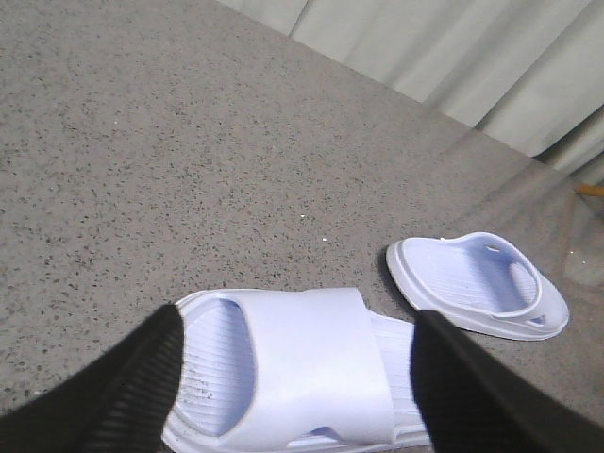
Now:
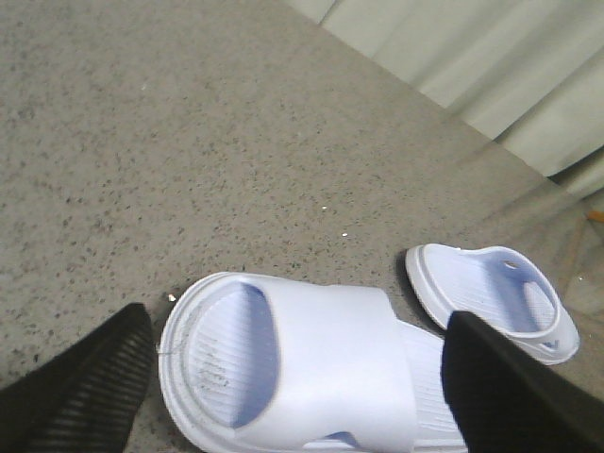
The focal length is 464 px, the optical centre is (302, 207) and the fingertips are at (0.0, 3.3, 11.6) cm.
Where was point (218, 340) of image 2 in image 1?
[199, 356]
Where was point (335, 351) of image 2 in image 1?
[310, 352]
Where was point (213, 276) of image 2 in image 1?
[191, 296]
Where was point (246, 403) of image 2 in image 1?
[230, 412]
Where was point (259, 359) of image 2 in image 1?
[241, 369]
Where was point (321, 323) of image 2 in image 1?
[296, 327]
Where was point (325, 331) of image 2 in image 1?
[300, 335]
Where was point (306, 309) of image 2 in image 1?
[281, 315]
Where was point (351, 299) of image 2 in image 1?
[325, 301]
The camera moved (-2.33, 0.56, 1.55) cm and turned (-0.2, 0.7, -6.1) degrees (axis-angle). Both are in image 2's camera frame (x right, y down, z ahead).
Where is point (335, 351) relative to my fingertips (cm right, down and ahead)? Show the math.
Same point in image 1: (310, 352)
Lens distortion: small
Corrected for the turn = (310, 352) rotated by (0.2, -0.7, 6.1) degrees = (289, 350)
Parallax in x = 289 - 335 = -46 px
Pixels from centre = 289 - 302 = -13 px
Depth = (focal length * move right - pixels from centre * move ahead) / parallax = (464 * (-2.33) - (-13) * 1.55) / (-46) = (-1081.12 - (-20.15)) / (-46) = -1060.97 / (-46) = 23.1 cm
Right of the camera = (x - centre x) * depth / focal length = (335 - 302) * 23.1 / 464 = 1.6 cm
Down from the camera = (y - centre y) * depth / focal length = (351 - 207) * 23.1 / 464 = 7.2 cm
From the fingertips = (right, down, depth) - fingertips = (1.6, 7.2, 23.1) - (0.0, 3.3, 11.6) = (1.6, 3.9, 11.5) cm
Would the fingertips close on that exact spot? no
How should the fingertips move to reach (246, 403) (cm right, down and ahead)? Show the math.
Same point in image 1: (230, 412)
Lens distortion: small
Corrected for the turn = (230, 412) rotated by (0.2, -0.7, 6.1) degrees = (203, 401)
Parallax in x = 203 - 246 = -43 px
Pixels from centre = 203 - 302 = -99 px
Depth = (focal length * move right - pixels from centre * move ahead) / parallax = (464 * (-2.33) - (-99) * 1.55) / (-43) = (-1081.12 - (-153.45)) / (-43) = -927.67 / (-43) = 21.6 cm
Right of the camera = (x - centre x) * depth / focal length = (246 - 302) * 21.6 / 464 = -2.6 cm
Down from the camera = (y - centre y) * depth / focal length = (403 - 207) * 21.6 / 464 = 9.1 cm
From the fingertips = (right, down, depth) - fingertips = (-2.6, 9.1, 21.6) - (0.0, 3.3, 11.6) = (-2.6, 5.8, 10.0) cm
Would the fingertips close on that exact spot? no
